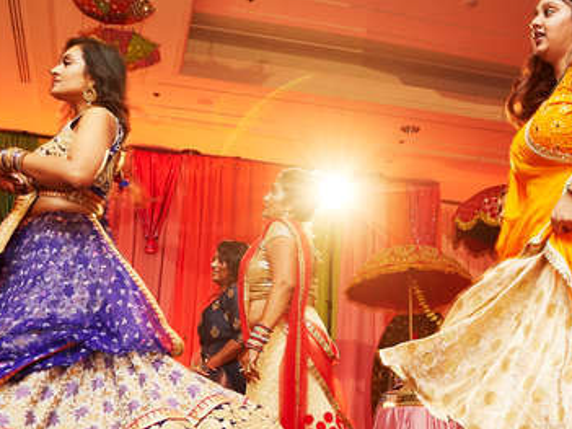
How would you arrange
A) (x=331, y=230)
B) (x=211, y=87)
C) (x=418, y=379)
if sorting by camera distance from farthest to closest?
(x=331, y=230)
(x=211, y=87)
(x=418, y=379)

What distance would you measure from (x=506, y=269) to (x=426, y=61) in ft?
19.3

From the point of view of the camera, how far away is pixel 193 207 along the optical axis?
958 cm

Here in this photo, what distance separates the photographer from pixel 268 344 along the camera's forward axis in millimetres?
3385

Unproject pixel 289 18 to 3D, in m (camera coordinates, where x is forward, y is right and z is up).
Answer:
(7.36, 0.05, 1.59)

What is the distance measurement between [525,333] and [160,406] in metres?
0.94

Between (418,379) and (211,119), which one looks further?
(211,119)

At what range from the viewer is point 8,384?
2313mm

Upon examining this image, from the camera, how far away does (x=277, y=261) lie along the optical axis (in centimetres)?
353

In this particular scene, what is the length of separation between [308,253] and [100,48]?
1.27 metres

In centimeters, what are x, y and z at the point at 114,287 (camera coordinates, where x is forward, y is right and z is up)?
(249, -45, -20)

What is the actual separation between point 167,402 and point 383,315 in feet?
25.3

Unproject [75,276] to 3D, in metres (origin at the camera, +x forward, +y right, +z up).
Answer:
(2.46, -0.54, -0.17)

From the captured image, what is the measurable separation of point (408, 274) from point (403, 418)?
1.28 metres

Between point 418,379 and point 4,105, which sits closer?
point 418,379

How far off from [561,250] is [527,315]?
0.19 meters

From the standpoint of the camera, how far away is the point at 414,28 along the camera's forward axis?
7.33 meters

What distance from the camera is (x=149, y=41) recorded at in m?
7.41

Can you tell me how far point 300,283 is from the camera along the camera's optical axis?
11.5 feet

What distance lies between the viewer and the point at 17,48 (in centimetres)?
761

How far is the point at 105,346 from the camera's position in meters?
2.40

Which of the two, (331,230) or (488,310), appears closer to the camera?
(488,310)

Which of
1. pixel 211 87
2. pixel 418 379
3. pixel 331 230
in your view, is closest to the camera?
pixel 418 379
